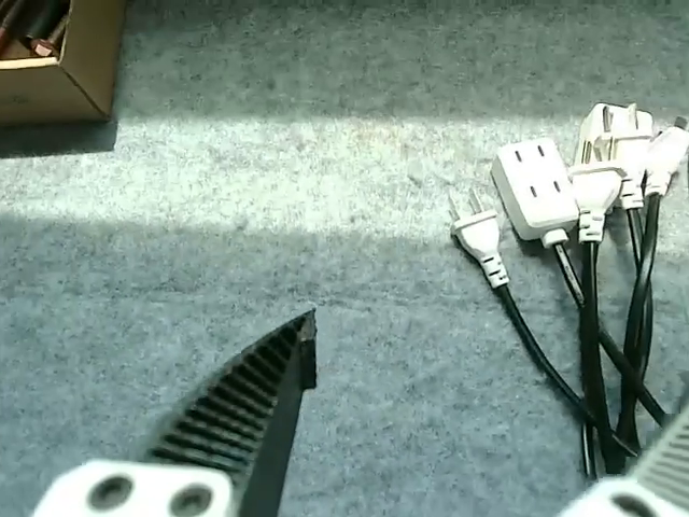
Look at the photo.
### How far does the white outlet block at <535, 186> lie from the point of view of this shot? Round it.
24 centimetres from the camera.

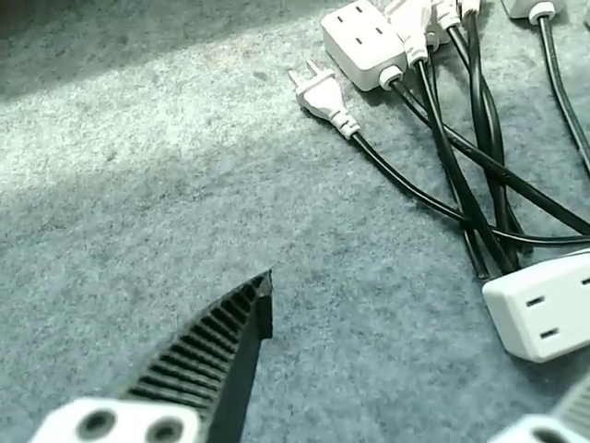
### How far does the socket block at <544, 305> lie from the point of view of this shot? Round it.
15 centimetres from the camera.

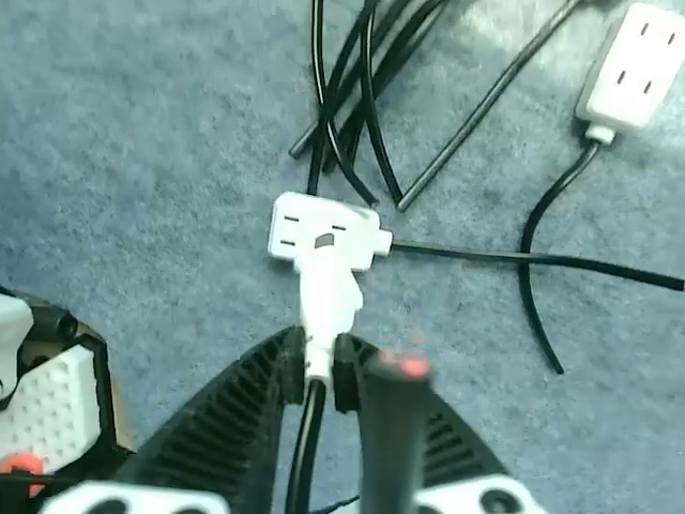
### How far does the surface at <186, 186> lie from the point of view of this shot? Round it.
24 centimetres from the camera.

